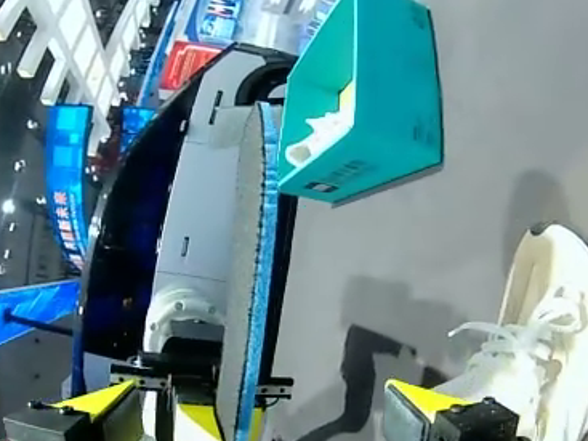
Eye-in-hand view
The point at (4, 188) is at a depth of 4.456 m.
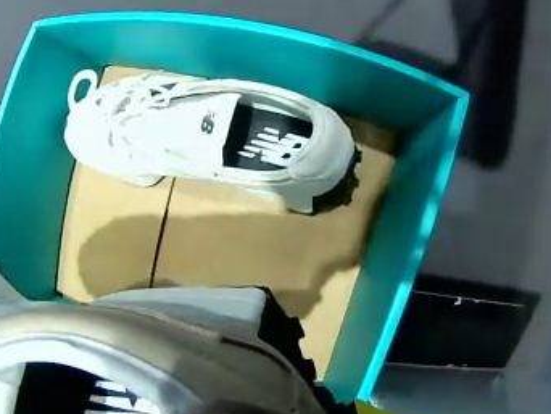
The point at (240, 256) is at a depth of 0.340 m.
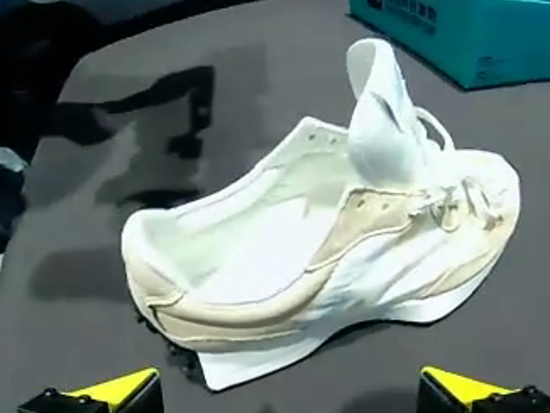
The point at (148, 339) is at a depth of 0.246 m.
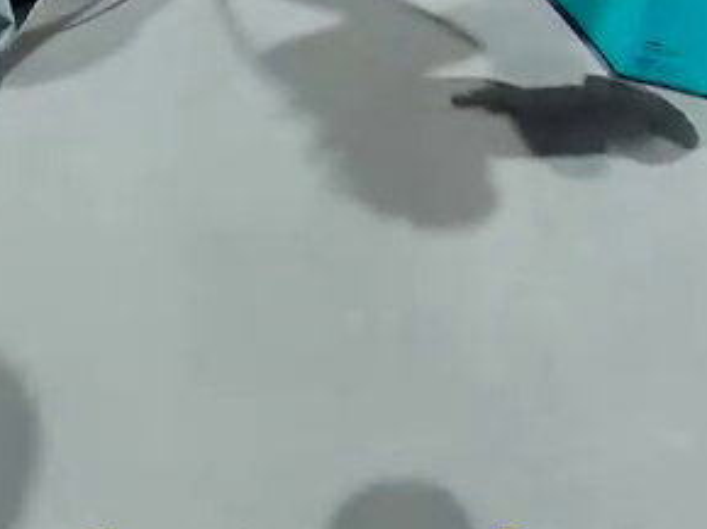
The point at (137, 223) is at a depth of 0.302 m.
